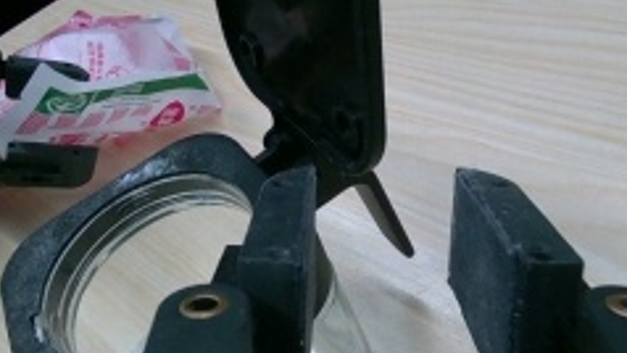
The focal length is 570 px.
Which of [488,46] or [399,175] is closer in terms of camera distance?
[399,175]

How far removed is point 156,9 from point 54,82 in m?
0.188

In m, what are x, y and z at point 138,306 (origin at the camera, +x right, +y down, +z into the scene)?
(-0.073, 0.055, 0.244)

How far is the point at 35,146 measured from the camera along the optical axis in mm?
277

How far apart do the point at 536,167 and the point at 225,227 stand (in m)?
0.137

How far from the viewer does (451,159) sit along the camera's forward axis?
250 millimetres

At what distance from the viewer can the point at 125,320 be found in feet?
0.792

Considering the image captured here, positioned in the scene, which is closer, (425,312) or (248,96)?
(425,312)

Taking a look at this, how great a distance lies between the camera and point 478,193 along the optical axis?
9.2cm

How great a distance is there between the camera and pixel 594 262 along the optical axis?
0.643 ft

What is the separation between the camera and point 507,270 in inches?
3.00

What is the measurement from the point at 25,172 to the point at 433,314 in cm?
20.0

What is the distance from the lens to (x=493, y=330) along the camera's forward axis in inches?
3.25

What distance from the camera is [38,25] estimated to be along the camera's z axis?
0.507 metres

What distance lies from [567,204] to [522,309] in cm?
15.9

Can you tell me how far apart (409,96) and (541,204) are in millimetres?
95

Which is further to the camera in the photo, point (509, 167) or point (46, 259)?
point (509, 167)

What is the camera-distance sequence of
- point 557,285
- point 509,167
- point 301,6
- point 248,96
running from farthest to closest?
point 248,96, point 509,167, point 301,6, point 557,285

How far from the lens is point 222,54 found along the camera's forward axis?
0.375 metres

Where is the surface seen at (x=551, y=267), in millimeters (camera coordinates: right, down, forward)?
(30, 12, 72)

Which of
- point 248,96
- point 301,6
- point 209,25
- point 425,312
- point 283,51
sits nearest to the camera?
point 301,6

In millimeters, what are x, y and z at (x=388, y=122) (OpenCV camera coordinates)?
(37, -26, 279)

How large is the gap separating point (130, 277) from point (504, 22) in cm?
23.3
